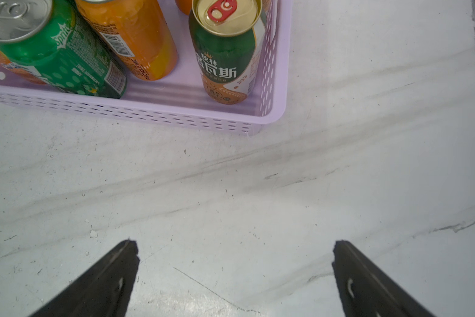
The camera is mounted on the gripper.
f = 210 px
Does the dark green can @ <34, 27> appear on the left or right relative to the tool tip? left
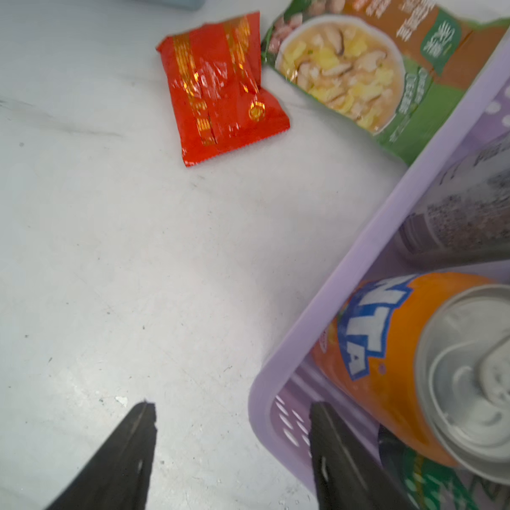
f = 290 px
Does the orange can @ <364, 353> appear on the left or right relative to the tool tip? right
